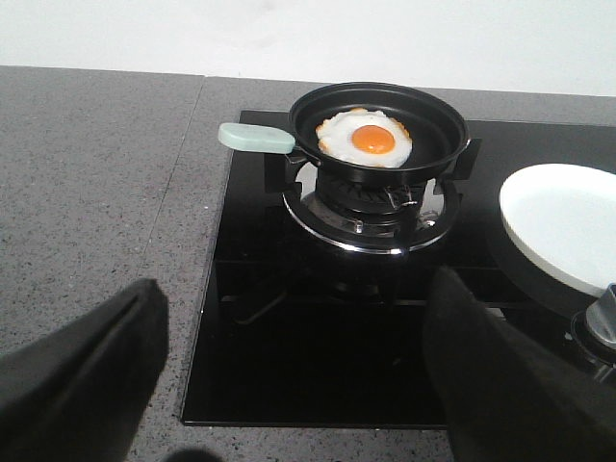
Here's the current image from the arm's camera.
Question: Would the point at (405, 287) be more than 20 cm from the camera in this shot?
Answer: Yes.

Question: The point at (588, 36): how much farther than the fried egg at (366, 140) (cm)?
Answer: 23.4 cm.

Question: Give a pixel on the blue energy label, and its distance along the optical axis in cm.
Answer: Not in this picture.

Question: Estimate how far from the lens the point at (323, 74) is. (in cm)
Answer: 69.6 cm.

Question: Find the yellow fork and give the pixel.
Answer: Not found.

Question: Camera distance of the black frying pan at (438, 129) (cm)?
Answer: 46.3 cm.

